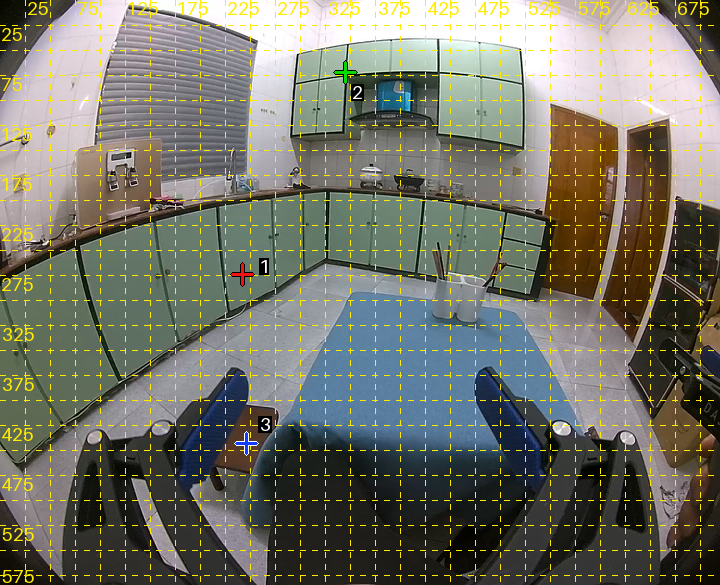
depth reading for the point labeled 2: 6.9 ft
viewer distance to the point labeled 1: 5.7 ft
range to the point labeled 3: 2.1 ft
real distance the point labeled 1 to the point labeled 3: 4.3 ft
